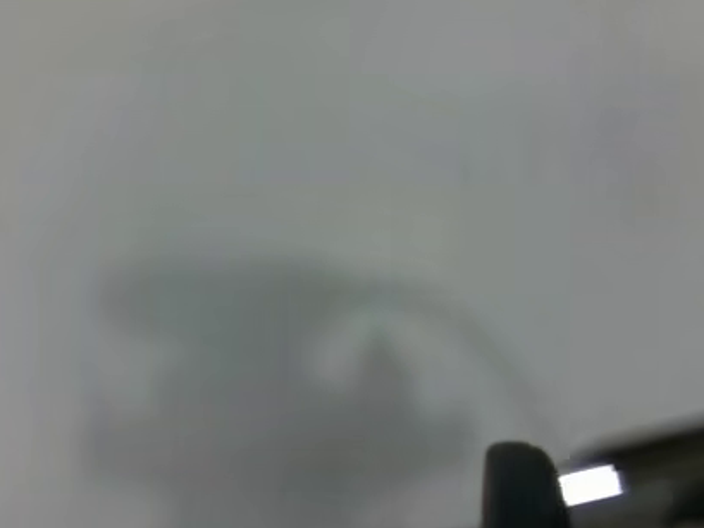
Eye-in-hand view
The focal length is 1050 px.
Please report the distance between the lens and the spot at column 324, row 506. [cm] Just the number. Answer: 47.3
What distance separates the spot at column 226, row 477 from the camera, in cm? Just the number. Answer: 47.1
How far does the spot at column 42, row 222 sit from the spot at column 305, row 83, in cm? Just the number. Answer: 13.2
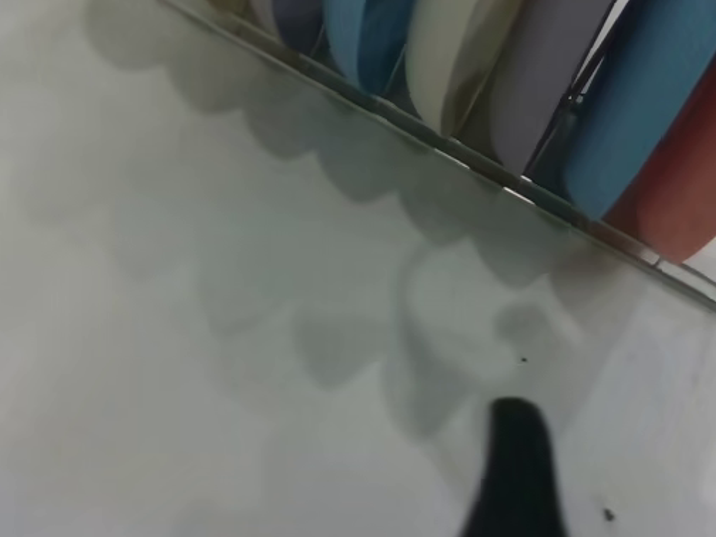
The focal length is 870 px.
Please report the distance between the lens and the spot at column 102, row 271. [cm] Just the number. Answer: 31.3
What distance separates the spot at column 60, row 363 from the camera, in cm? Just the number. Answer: 28.9
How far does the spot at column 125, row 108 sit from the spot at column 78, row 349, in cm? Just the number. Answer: 11.4
